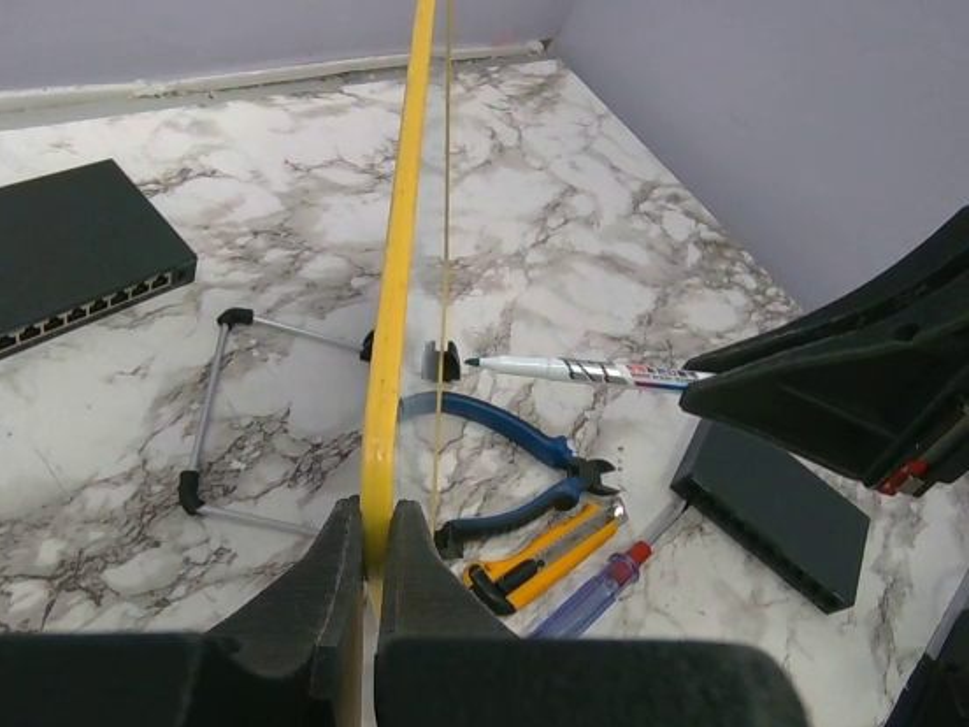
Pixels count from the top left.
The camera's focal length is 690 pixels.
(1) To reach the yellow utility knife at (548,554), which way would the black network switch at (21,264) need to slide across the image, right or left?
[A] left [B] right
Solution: [B] right
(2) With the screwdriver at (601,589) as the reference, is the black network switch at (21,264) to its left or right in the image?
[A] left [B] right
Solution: [A] left
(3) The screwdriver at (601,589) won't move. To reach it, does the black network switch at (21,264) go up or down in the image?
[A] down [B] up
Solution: [A] down
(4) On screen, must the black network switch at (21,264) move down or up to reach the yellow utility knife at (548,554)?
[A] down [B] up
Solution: [A] down
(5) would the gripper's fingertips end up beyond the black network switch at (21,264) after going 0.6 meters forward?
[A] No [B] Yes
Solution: [B] Yes
